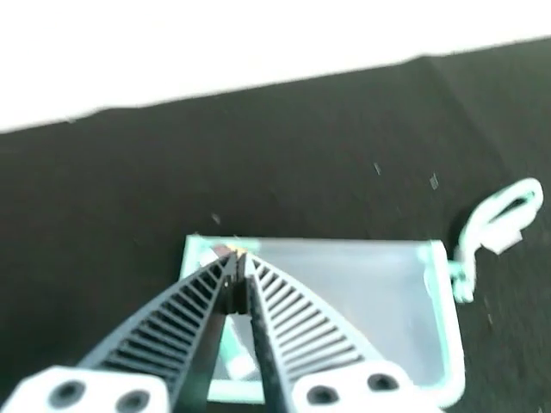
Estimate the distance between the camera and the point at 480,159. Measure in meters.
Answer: It's roughly 0.405 m from the lens.
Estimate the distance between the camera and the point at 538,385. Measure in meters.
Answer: It's roughly 0.277 m from the lens.
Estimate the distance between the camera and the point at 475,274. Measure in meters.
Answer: It's roughly 0.333 m from the lens.
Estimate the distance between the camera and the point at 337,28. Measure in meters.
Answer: It's roughly 0.450 m from the lens.
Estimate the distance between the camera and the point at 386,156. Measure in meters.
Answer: It's roughly 0.426 m from the lens.
